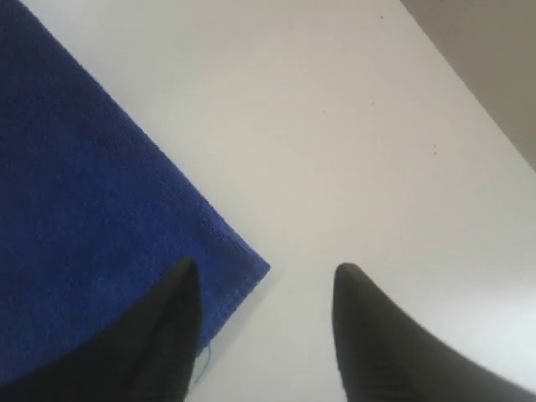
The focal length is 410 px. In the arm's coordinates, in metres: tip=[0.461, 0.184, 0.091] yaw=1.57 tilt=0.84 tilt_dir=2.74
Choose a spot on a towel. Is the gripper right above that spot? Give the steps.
Towel: pixel (101, 213)
Where the gripper would land: (188, 318)
Gap right in the image ≈ -0.044 m
Gap up in the image ≈ 0.040 m
Image right, in the arm's axes = (cos(yaw), sin(yaw)) = (cos(1.57), sin(1.57)) = (0.001, 1.000)
Image up, in the arm's axes = (-sin(yaw), cos(yaw)) = (-1.000, 0.001)
Move = gap right · image right + gap up · image up = -0.044 · (0.001, 1.000) + 0.040 · (-1.000, 0.001) = (-0.040, -0.044) m
New position = tip + move = (0.461, 0.184) + (-0.040, -0.044) = (0.421, 0.140) m
Length of the move = √((-0.040)² + (-0.044)²) = 0.059 m
Lined up (within 0.02 m)? 0.059 ≥ 0.02, so no
